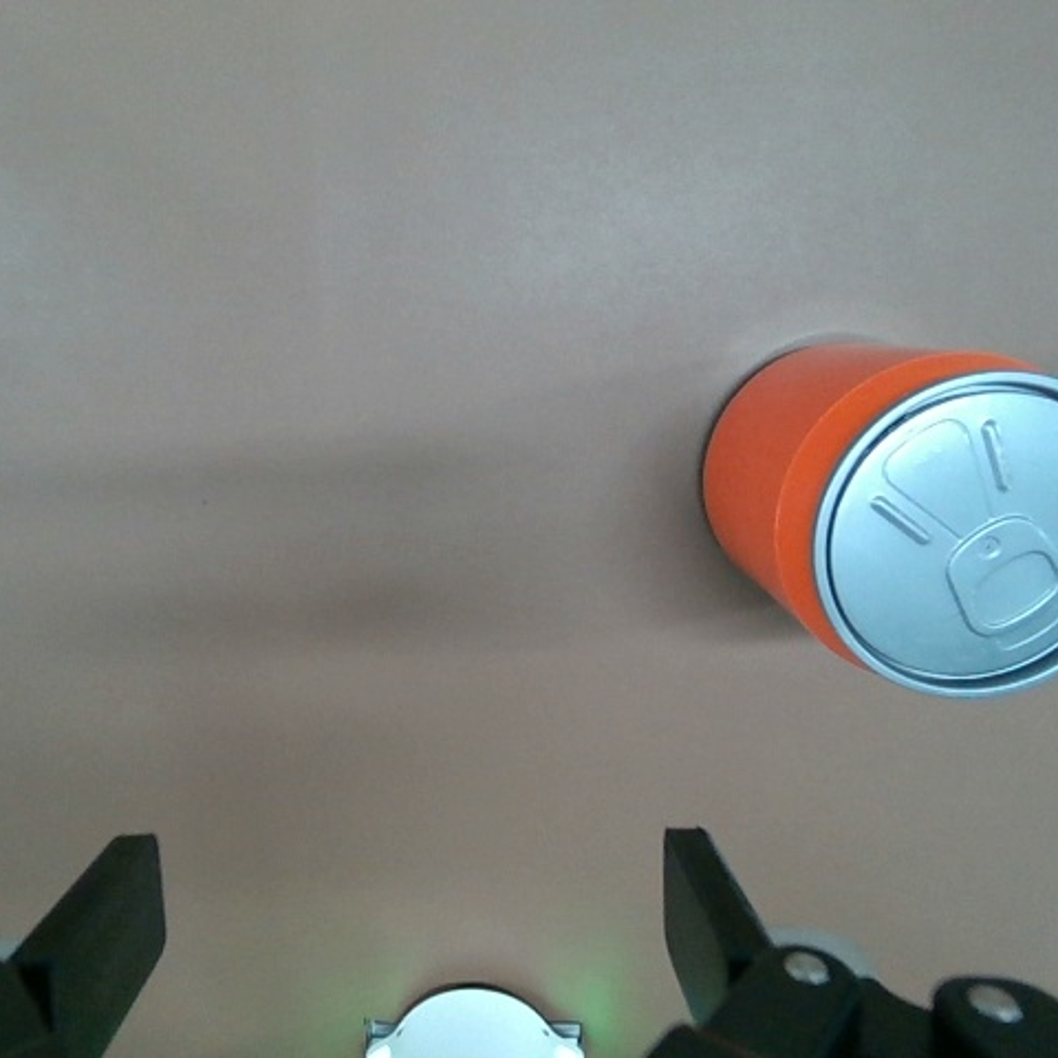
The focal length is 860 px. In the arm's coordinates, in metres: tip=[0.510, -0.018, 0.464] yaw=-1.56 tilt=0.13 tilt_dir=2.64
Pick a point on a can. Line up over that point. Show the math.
Can: at (942, 508)
Going straight down, the gripper lands at: (489, 471)
Offset right in the image ≈ 0.224 m
Offset up in the image ≈ 0.014 m (measured parallel to the ground, though from here the point appears below the landing spot)
Image right, in the arm's axes = (cos(yaw), sin(yaw)) = (cos(-1.56), sin(-1.56)) = (0.011, -1.000)
Image up, in the arm's axes = (-sin(yaw), cos(yaw)) = (1.000, 0.011)
Move = offset right × image right + offset up × image up = 0.224 × (0.011, -1.000) + 0.014 × (1.000, 0.011) = (0.016, -0.224) m
New position = tip + move = (0.510, -0.018) + (0.016, -0.224) = (0.526, -0.242) m
Distance to move = √(0.016² + (-0.224)²) = 0.225 m
Already lined up (within 0.02 m)? 0.225 ≥ 0.02, so no
